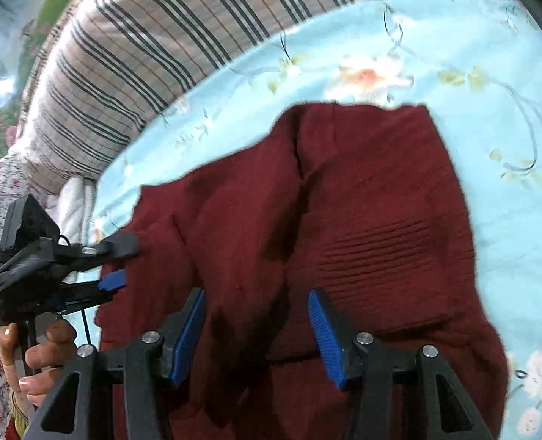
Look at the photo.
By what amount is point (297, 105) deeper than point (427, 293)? 12.5 cm
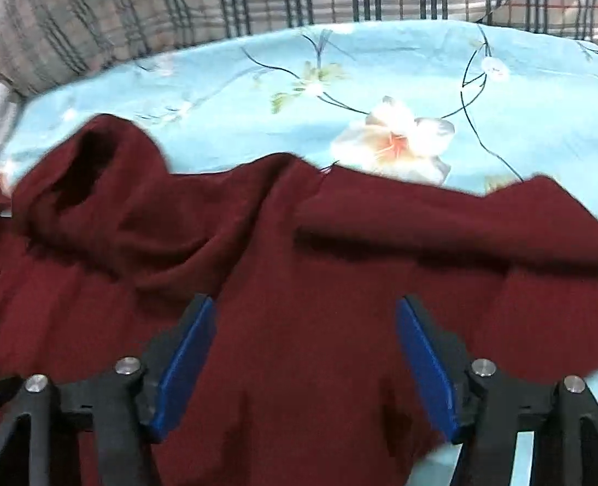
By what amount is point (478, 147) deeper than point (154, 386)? 15.2 cm
